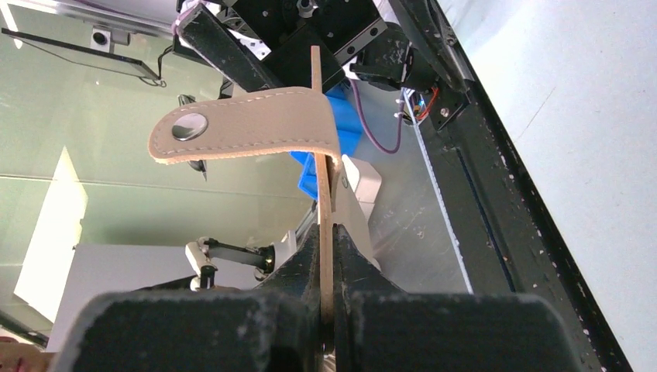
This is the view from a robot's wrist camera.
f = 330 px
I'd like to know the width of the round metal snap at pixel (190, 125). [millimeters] 12 mm
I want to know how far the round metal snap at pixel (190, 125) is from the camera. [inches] 4.4 in
